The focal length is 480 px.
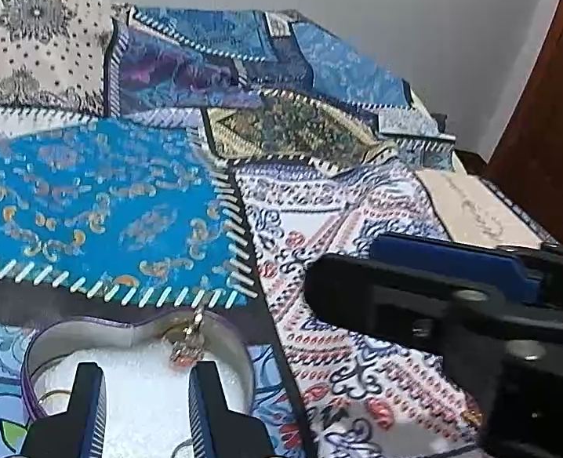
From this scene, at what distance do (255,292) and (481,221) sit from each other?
0.919ft

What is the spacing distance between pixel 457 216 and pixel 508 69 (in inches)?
82.24

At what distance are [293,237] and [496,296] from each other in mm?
263

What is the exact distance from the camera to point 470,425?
0.215 m

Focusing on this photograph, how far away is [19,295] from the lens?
0.723 feet

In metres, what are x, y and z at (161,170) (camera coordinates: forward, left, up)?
(0.363, 0.092, 0.046)

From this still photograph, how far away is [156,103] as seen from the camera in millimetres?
604

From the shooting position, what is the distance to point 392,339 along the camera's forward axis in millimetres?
110

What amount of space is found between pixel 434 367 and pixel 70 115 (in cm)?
45.6

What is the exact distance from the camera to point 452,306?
90 mm

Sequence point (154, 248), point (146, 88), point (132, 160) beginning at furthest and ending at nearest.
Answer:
point (146, 88) → point (132, 160) → point (154, 248)

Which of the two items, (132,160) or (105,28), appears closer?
(132,160)

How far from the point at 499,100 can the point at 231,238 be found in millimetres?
2343

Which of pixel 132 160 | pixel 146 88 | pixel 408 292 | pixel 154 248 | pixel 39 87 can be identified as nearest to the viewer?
pixel 408 292

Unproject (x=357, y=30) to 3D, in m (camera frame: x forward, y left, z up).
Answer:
(1.711, -0.319, 0.736)

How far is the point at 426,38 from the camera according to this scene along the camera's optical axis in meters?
1.835

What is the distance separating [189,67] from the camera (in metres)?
0.673

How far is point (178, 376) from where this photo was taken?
0.207m

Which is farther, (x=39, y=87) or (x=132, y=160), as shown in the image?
(x=39, y=87)

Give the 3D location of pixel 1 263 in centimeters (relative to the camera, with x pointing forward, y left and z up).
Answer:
(22.5, 14.8, -1.7)

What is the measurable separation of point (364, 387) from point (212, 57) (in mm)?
633

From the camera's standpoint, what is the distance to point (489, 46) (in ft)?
6.487

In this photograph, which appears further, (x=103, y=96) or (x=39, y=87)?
(x=103, y=96)
